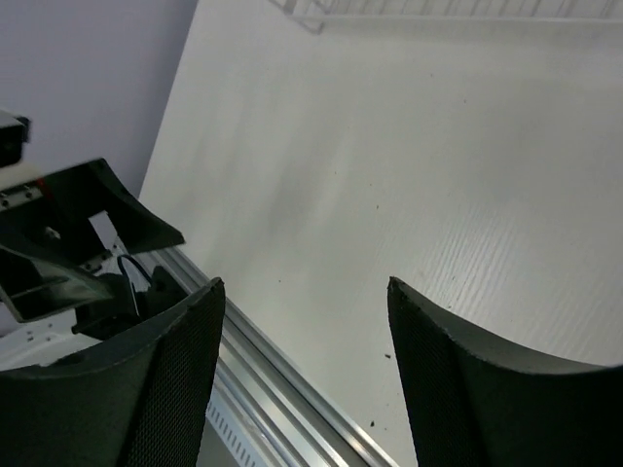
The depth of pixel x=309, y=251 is 17.9 inches.
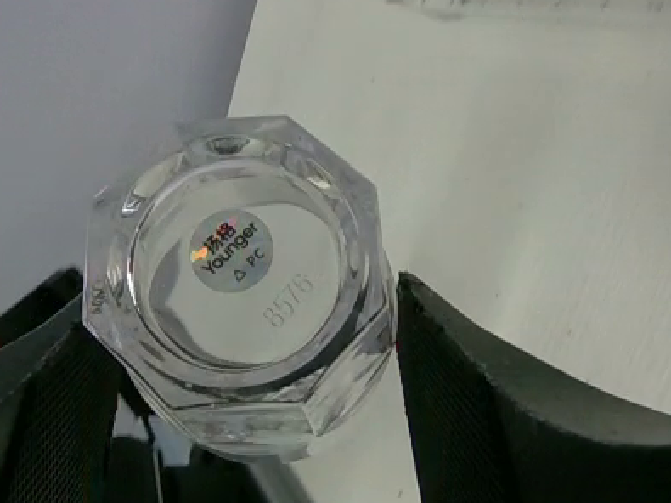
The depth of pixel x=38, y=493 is 3.5 inches.
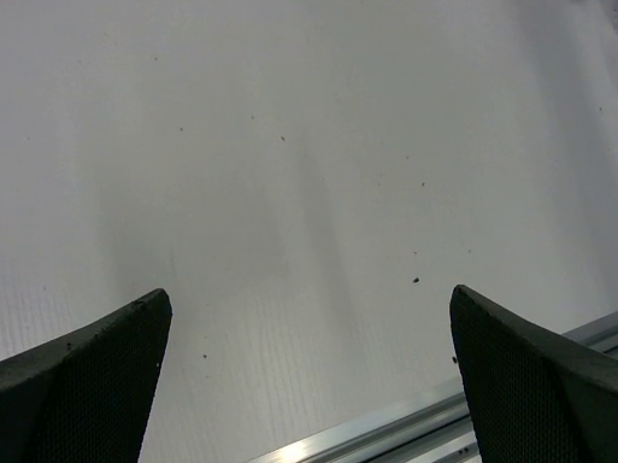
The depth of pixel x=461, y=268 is 15.2 inches.
